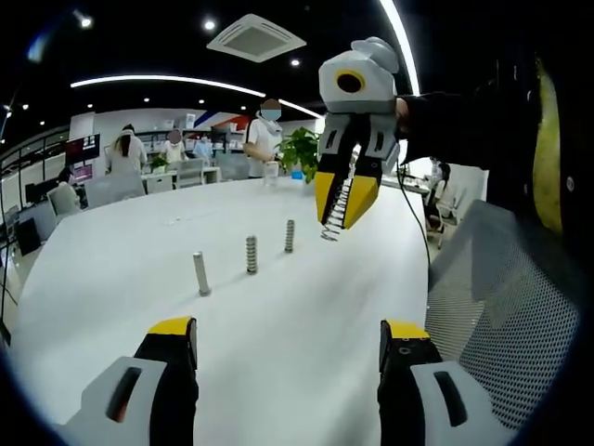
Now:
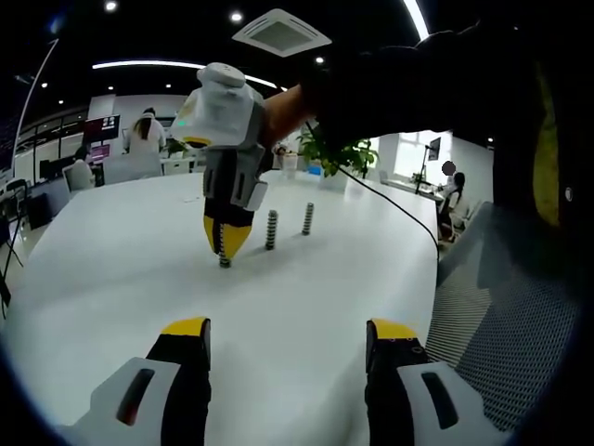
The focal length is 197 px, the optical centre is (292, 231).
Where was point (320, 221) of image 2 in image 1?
[303, 233]
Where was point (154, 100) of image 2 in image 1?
[133, 115]
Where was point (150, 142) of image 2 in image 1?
[131, 159]
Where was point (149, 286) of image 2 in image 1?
[137, 323]
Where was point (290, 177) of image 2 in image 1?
[271, 185]
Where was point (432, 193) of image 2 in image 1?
[418, 186]
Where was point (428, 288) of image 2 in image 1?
[419, 295]
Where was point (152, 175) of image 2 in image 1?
[136, 194]
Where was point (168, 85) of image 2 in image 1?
[146, 99]
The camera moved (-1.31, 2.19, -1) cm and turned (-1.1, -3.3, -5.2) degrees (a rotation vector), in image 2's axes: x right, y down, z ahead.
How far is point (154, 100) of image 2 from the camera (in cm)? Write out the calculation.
In image 1: (133, 115)
Lens distortion: too large to triangulate
Depth by eye ≈ 323.3 cm
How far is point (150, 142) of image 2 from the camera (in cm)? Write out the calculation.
In image 1: (131, 159)
Lens distortion: too large to triangulate
Depth by eye ≈ 160.5 cm
